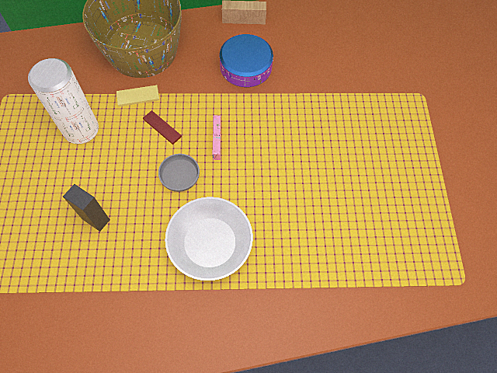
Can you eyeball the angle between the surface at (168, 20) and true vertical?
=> 14 deg.
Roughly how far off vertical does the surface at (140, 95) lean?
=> 90 deg.
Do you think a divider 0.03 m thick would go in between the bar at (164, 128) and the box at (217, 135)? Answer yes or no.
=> Yes.
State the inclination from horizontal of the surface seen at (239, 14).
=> 90 deg.
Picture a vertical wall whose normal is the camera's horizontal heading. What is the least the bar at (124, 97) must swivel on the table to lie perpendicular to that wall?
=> 75 deg.
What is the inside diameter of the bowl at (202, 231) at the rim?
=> 0.11 m.
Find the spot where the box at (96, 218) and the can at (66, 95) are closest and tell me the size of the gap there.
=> 0.10 m.
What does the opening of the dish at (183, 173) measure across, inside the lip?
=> 0.05 m.
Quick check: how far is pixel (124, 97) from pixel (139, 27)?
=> 0.14 m.
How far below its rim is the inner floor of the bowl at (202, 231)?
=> 0.02 m.
